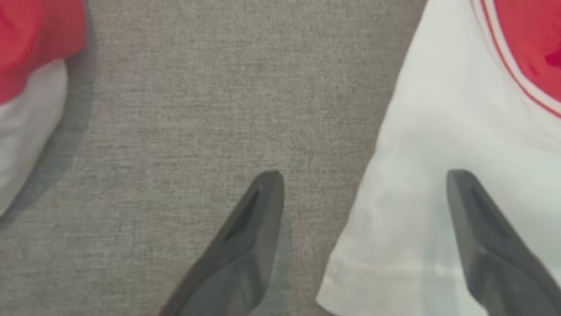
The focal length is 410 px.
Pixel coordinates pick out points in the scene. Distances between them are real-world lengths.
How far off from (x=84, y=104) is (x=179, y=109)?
0.03 meters

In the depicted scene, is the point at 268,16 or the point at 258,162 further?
the point at 268,16

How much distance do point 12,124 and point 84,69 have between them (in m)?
0.04

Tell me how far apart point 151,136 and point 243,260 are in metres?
0.08

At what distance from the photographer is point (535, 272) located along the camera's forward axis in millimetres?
65

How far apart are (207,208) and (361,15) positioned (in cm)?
9.7

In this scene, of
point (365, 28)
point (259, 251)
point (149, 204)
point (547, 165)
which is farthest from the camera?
point (365, 28)

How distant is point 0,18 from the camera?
132 mm

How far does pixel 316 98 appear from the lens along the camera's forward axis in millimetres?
149

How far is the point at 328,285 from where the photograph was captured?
0.395 feet

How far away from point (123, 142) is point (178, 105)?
21mm

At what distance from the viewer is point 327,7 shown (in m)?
0.17

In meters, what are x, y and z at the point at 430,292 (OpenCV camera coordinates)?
(0.044, 0.040, 0.118)

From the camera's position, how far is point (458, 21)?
12.1cm

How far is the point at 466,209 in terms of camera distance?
3.23 inches

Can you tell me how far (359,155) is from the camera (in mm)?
140

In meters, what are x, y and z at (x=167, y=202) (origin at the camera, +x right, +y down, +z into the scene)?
(-0.034, 0.014, 0.137)

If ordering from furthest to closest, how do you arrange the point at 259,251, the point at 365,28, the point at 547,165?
the point at 365,28 → the point at 547,165 → the point at 259,251

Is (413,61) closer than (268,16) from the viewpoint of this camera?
Yes

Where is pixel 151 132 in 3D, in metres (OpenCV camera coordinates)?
(-0.041, -0.008, 0.147)

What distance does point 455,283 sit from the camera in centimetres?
11.6

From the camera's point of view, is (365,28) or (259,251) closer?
(259,251)

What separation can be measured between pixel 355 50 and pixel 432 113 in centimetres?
5.5
